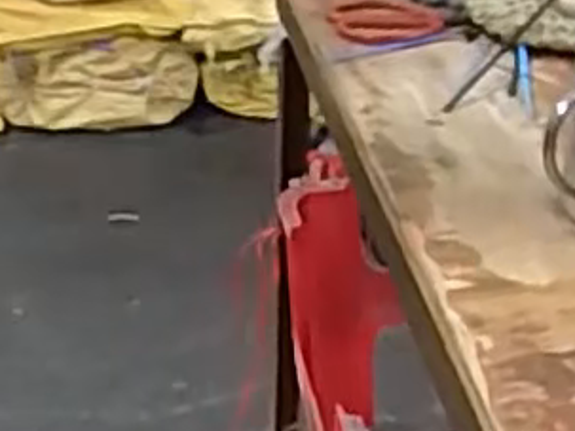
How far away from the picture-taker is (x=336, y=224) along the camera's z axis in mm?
1206

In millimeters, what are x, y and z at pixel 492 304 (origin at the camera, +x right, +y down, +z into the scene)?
(110, 48, 635)

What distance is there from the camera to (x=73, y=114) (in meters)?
2.385

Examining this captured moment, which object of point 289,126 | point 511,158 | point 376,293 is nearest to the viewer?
point 511,158

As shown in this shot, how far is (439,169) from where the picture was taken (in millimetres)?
773

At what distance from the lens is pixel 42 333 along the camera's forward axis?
1.800 metres

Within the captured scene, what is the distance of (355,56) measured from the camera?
939 mm

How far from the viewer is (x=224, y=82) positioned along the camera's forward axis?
2385 mm

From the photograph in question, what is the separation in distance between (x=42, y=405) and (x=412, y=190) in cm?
104.8

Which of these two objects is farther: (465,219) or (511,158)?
(511,158)

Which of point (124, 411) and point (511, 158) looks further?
point (124, 411)

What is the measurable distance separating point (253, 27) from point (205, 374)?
83.3 centimetres

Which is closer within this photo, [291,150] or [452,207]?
[452,207]

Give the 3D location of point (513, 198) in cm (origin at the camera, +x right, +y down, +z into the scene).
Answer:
(14.4, -1.1, 74.9)

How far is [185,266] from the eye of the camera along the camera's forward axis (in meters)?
1.948

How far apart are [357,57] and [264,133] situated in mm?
1386

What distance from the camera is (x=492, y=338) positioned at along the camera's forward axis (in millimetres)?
608

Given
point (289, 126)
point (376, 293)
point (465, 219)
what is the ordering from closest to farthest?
1. point (465, 219)
2. point (289, 126)
3. point (376, 293)

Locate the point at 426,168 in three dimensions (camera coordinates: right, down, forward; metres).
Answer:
(0.090, -0.031, 0.773)

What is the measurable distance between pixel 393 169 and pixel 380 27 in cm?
25.4

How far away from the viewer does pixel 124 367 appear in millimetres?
1810

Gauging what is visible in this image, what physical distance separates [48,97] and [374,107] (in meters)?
1.616

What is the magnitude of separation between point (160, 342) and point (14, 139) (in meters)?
0.696
